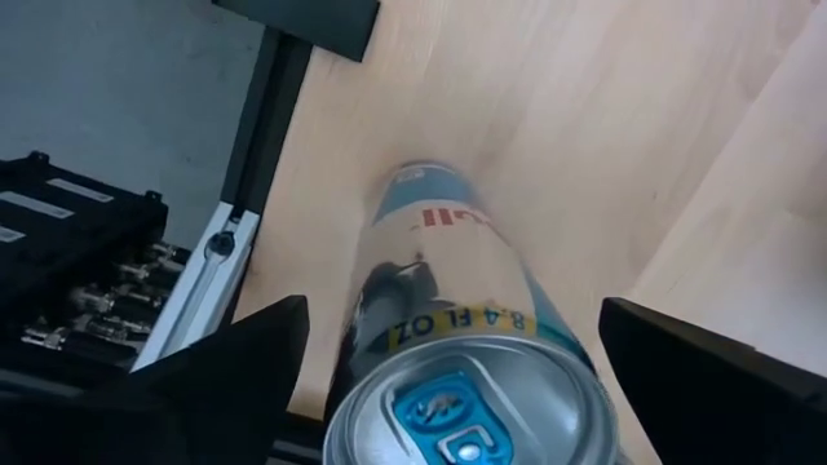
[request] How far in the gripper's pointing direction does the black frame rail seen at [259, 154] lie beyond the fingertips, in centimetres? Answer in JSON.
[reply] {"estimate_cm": 8.6}
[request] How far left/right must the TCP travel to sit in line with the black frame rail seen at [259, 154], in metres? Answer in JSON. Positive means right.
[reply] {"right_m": -0.078}
